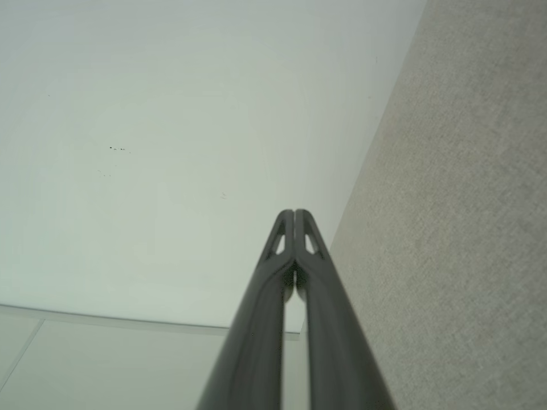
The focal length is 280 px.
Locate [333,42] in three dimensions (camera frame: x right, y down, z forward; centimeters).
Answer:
(10.9, -30.0, 50.2)

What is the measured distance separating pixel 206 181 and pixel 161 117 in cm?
16.1

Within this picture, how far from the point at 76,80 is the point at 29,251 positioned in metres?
0.518

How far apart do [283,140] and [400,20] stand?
31.1 centimetres

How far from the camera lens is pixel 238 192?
660 mm

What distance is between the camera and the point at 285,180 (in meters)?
0.666

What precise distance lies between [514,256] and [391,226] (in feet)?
0.464

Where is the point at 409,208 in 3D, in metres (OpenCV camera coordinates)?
(0.126, 0.003, 0.252)

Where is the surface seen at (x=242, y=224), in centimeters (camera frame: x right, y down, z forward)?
(-7.7, 4.7, 70.2)

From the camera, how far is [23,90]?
0.539m

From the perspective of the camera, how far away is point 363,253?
0.343m

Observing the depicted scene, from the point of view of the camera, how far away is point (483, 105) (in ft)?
0.584

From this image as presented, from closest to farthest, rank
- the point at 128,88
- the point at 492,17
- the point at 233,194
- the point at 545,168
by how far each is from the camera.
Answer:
the point at 545,168 → the point at 492,17 → the point at 128,88 → the point at 233,194

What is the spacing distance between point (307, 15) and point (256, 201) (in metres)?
0.400

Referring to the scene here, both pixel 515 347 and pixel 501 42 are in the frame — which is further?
pixel 501 42

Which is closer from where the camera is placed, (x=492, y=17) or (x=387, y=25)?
(x=492, y=17)

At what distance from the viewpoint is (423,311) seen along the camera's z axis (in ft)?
0.684

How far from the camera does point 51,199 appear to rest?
2.227ft

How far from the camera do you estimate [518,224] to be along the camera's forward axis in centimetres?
14.1

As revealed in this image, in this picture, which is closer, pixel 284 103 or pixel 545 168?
pixel 545 168

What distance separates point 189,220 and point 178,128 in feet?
0.737

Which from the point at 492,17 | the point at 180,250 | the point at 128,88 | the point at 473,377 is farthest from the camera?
the point at 180,250

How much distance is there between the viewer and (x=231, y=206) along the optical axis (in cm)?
67.6
